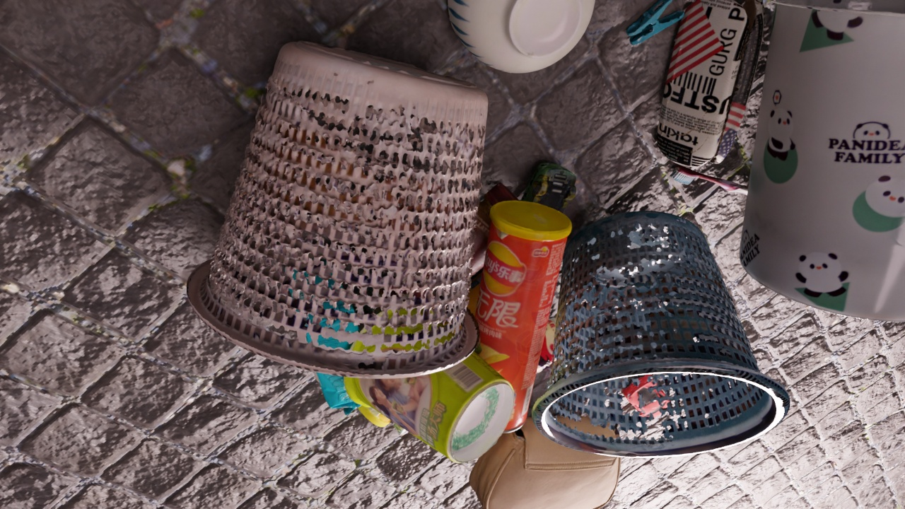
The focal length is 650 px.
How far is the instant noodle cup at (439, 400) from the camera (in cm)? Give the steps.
Edges: (364, 415), (511, 386)
Real size across the view ≈ 13.2 cm
Apparent size = √((511 − 364)² + (415 − 386)²) = 150 px
Distance = focal length × real size ÷ apparent size = 650 × 13.2 ÷ 150 = 57.2 cm
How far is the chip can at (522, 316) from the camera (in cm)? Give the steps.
Edges: (540, 204), (505, 432)
Real size across the view ≈ 21.5 cm
Apparent size = √((540 − 505)² + (432 − 204)²) = 231 px
Distance = focal length × real size ÷ apparent size = 650 × 21.5 ÷ 231 = 60.5 cm
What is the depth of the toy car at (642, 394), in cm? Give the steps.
Edges: (632, 382), (659, 416)
Real size across the view ≈ 6.2 cm
Apparent size = √((659 − 632)² + (416 − 382)²) = 43 px
Distance = focal length × real size ÷ apparent size = 650 × 6.2 ÷ 43 = 93.7 cm
